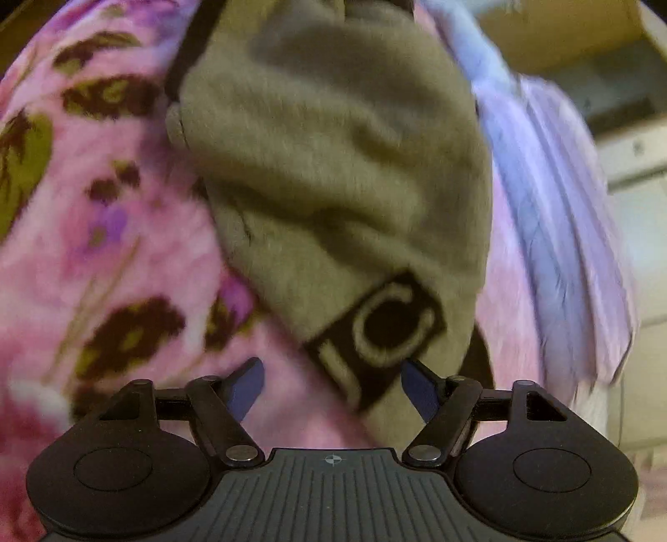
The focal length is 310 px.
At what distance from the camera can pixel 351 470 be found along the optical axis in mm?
54

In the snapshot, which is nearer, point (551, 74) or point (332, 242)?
point (332, 242)

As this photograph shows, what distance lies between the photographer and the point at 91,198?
0.406 ft

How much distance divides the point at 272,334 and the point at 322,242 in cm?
5.9

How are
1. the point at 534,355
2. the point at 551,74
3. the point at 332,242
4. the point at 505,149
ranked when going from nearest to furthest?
the point at 332,242 → the point at 534,355 → the point at 505,149 → the point at 551,74

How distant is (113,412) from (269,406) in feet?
0.36

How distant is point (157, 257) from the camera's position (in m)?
0.14

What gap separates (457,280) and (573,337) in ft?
1.59

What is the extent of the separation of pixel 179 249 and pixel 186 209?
0.02m

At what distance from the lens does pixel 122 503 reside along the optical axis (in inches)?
1.40

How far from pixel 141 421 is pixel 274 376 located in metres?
0.11

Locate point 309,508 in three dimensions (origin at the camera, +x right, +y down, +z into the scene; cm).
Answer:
(-0.4, 3.7, 4.4)

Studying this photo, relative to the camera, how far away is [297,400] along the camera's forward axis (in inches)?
7.02

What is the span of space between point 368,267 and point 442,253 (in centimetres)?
5.2

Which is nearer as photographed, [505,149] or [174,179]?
[174,179]

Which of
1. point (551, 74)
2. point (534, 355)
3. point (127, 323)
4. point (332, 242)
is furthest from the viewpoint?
point (551, 74)

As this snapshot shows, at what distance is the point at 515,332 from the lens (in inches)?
16.41

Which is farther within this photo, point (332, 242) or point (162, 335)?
point (332, 242)

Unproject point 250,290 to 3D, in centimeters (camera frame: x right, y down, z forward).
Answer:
(-4.8, 0.0, 16.9)

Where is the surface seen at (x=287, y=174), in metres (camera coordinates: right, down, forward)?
(-0.024, -0.058, 0.144)

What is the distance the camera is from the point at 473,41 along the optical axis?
0.65m

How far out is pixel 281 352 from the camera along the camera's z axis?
17.7 cm

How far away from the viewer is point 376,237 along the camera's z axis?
0.563 ft
